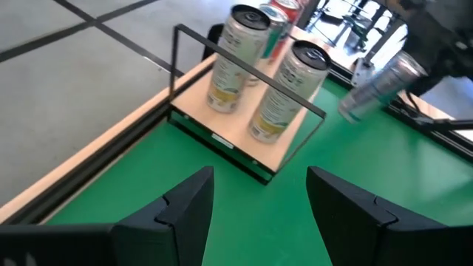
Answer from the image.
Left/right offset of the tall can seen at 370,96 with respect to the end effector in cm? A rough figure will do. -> Right: 22 centimetres
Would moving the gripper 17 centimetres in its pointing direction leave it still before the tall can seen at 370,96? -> Yes
